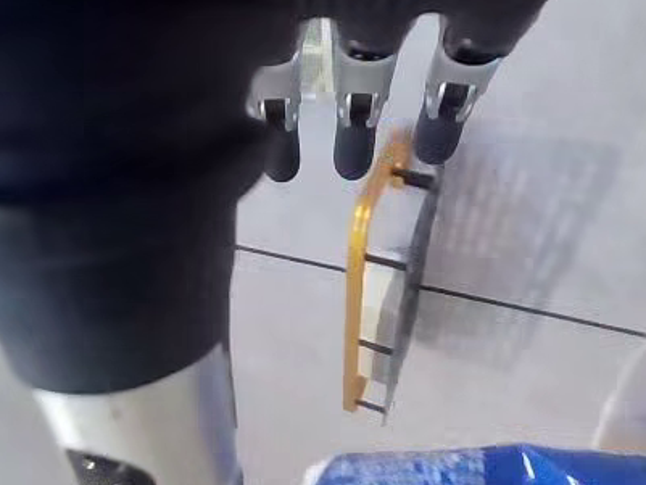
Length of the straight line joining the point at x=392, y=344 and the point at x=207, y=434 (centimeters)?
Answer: about 34.9 cm
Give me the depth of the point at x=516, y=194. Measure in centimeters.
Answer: about 40.7 cm
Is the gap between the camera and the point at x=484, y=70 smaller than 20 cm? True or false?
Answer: true
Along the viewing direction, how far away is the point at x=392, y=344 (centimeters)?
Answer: about 41.1 cm
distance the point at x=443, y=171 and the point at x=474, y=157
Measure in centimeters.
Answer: about 2.6 cm
